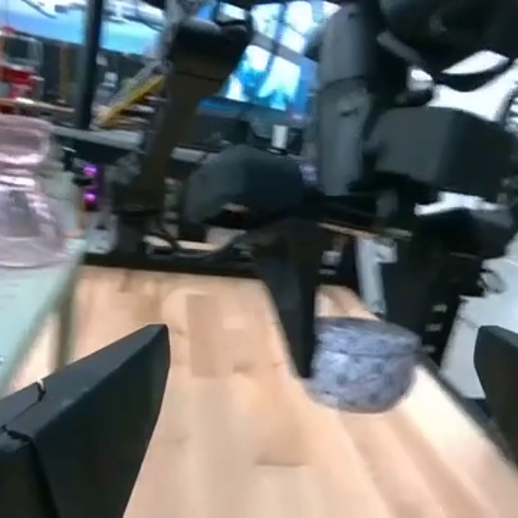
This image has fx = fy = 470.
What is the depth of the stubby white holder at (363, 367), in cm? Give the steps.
Real size ≈ 5.1 cm
Edges: (316, 357), (414, 375)
Apparent size = sqrt((414 - 316)^2 + (375 - 357)^2) = 100 px
Distance from the camera = focal length * real size / apparent size = 470 * 5.1 / 100 = 24.0 cm
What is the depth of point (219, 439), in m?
0.37
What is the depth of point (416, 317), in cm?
27.1
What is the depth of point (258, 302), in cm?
64.2
